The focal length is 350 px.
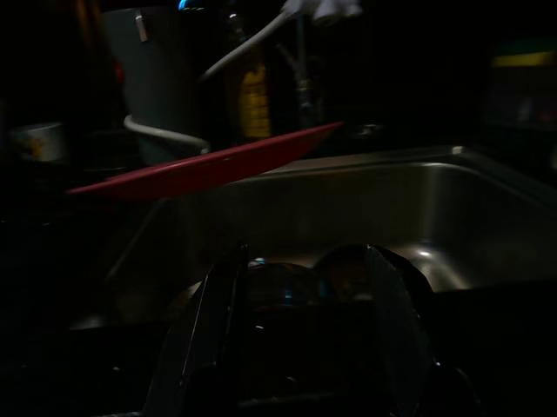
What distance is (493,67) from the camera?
1.958 ft

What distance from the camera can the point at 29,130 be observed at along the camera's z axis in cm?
57.9

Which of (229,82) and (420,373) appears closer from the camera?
(420,373)

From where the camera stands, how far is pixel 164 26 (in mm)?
497

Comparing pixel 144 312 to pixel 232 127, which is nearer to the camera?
pixel 144 312

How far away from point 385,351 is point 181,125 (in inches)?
20.82

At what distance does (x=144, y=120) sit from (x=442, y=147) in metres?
0.48

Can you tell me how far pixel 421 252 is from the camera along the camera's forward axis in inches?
23.39

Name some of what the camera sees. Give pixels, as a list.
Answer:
- plate [209, 165]

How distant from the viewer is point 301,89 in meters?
0.58

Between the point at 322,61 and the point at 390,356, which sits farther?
the point at 322,61

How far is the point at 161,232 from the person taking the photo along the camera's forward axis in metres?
0.49

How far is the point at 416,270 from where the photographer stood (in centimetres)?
9.7

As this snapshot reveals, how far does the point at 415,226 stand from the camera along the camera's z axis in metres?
0.60

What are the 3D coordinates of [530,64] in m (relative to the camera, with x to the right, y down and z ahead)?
(0.393, -0.213, 0.562)

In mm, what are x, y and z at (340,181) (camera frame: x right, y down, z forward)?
(98, -31, 577)

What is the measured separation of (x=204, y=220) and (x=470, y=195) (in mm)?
408
